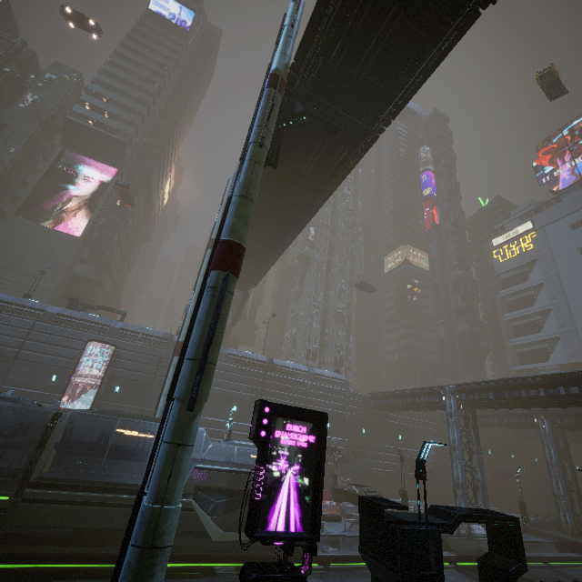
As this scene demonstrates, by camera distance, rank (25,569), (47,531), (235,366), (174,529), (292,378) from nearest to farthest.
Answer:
(174,529), (25,569), (47,531), (235,366), (292,378)

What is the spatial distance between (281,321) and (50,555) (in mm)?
60594

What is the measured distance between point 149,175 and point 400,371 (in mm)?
67818

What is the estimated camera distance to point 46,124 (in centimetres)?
5012

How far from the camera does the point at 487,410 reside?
39.8 meters

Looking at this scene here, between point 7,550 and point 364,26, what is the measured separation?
25608 millimetres

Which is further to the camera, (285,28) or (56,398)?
(56,398)

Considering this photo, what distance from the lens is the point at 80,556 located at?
1253 cm

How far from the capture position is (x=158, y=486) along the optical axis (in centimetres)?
598

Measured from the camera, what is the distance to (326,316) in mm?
61906

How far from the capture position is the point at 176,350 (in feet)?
66.4

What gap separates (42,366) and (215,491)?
77.3 ft

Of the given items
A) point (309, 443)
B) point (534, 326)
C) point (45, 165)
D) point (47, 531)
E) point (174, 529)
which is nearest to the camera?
point (174, 529)

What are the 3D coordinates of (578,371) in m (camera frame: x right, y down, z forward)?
(20.54, 5.74, 20.77)

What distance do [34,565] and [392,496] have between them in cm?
3741

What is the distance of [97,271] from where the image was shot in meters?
45.2

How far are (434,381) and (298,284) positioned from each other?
38.4 meters

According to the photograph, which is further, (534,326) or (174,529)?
(534,326)

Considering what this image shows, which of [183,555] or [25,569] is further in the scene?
[183,555]

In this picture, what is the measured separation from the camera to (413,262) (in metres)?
79.4

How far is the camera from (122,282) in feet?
218

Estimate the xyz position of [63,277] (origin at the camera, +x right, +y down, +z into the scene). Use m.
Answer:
(-32.07, -1.86, 40.97)

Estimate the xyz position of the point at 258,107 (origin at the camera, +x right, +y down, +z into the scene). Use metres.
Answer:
(-1.43, -8.12, 12.90)
